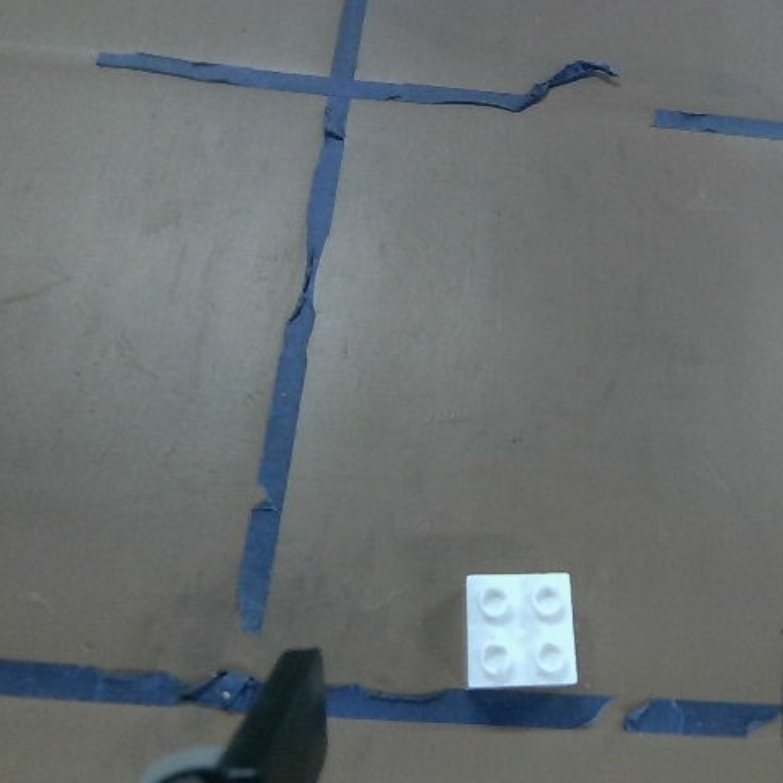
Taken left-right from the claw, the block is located 0.005 meters to the left.
